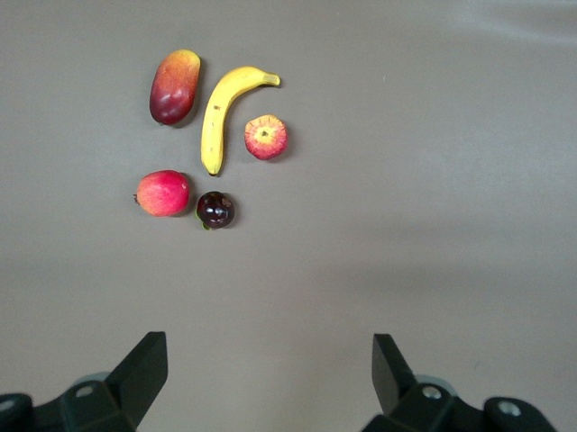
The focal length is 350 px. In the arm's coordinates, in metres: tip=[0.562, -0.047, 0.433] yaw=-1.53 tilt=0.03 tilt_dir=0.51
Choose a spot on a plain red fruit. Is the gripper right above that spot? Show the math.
Plain red fruit: pixel (163, 193)
Spot straight below the gripper: (289, 240)
Error right in the picture ≈ -0.191 m
Error up in the picture ≈ 0.085 m
Picture right, in the arm's axes = (cos(yaw), sin(yaw)) = (cos(-1.53), sin(-1.53)) = (0.041, -0.999)
Picture up, in the arm's axes = (-sin(yaw), cos(yaw)) = (0.999, 0.041)
Move = error right × picture right + error up × picture up = -0.191 × (0.041, -0.999) + 0.085 × (0.999, 0.041) = (0.077, 0.194) m
Goal = tip + move = (0.562, -0.047) + (0.077, 0.194) = (0.639, 0.147) m
Length of the move = √(0.077² + 0.194²) = 0.209 m
Lined up (within 0.02 m)? 0.209 ≥ 0.02, so no
